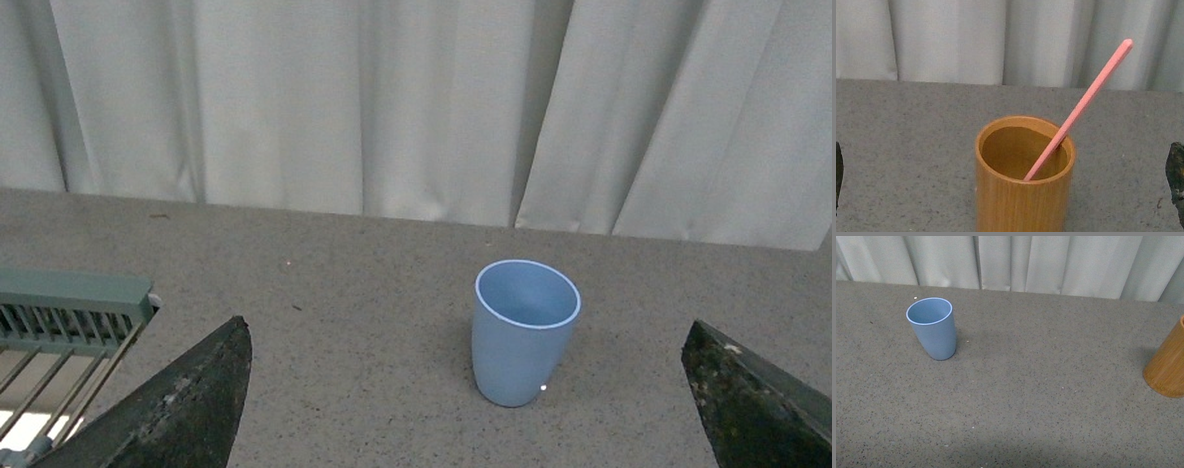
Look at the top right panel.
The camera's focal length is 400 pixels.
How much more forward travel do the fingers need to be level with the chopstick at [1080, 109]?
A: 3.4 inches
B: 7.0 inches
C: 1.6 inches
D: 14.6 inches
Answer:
B
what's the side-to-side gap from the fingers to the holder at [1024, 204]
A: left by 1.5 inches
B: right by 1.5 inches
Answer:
B
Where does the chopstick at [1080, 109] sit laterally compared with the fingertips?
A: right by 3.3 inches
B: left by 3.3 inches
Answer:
A
